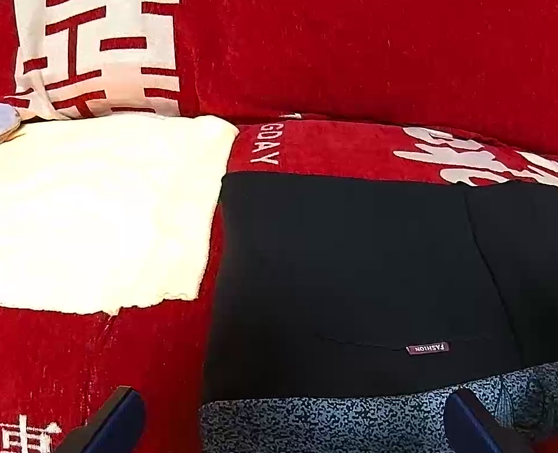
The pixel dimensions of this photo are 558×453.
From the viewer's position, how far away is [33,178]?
38.1cm

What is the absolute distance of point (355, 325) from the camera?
0.173 meters

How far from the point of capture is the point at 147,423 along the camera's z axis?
0.197m

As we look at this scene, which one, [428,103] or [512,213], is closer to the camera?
[512,213]

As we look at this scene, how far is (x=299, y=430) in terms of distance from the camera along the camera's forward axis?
0.441ft

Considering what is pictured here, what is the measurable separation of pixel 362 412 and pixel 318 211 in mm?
133

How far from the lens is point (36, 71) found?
0.459 m

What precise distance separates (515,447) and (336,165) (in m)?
0.359

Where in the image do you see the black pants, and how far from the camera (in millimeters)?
(348, 268), 200 millimeters

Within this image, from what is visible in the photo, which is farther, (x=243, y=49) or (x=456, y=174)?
(x=243, y=49)

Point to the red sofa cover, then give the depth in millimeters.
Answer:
[348, 65], 457 millimeters

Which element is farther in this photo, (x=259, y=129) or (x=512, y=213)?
(x=259, y=129)

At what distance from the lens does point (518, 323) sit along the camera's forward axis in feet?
0.546

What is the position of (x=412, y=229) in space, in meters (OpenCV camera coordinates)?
(0.085, 0.000, 0.220)

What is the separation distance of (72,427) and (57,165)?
332mm

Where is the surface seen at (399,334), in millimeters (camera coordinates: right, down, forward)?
(61, 53, 168)

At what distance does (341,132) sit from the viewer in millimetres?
478

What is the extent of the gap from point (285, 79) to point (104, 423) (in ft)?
1.595

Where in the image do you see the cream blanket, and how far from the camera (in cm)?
(58, 216), 33.1 cm

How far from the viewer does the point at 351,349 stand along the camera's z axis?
6.42 inches

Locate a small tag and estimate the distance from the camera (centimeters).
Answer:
[427,349], 16.1 centimeters
